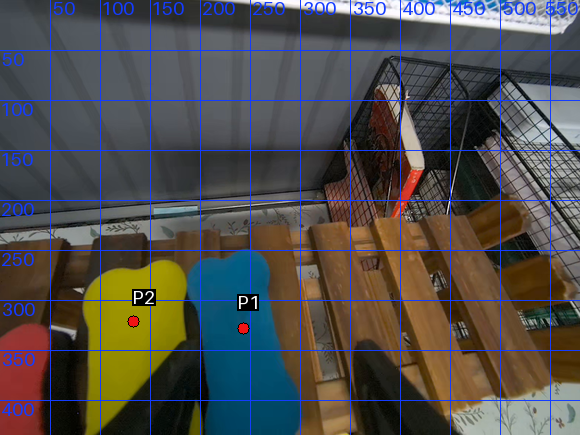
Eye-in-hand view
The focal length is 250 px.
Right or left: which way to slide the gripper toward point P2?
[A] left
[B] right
A
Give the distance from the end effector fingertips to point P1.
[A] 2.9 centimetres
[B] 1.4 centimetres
B
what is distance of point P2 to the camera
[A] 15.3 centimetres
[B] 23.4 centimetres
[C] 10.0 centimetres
C
